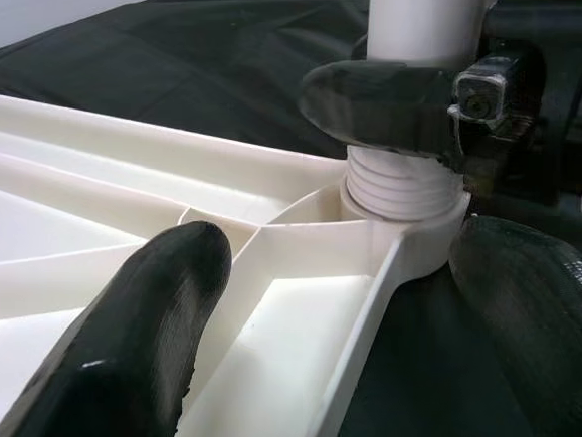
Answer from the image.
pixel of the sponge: Can't see any sponge
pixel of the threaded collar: [398, 190]
